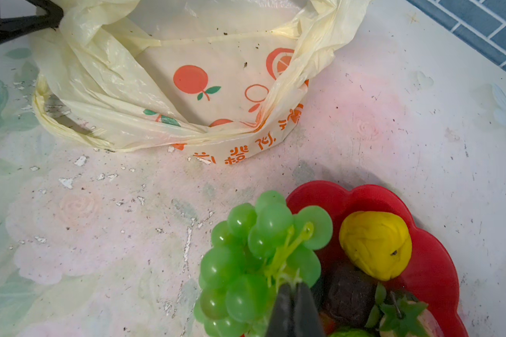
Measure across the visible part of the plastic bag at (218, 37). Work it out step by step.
True size ≈ 33.7 cm
Opposite edges: (30, 40), (354, 35)
Size in pixels = √((354 - 30)² + (40 - 35)²) = 324 px
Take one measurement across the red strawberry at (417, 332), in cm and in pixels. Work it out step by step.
True size ≈ 5.0 cm
Opposite edges: (380, 332), (442, 332)
Size in pixels = 442 - 380 = 62 px
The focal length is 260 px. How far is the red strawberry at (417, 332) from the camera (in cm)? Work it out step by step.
Distance = focal length × true size / size in pixels = 260 × 5.0 / 62 = 21.0 cm
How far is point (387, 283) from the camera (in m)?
0.31
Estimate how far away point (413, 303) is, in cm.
22.8
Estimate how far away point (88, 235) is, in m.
0.26
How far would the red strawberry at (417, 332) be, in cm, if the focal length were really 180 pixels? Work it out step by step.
Distance = focal length × true size / size in pixels = 180 × 5.0 / 62 = 14.5 cm
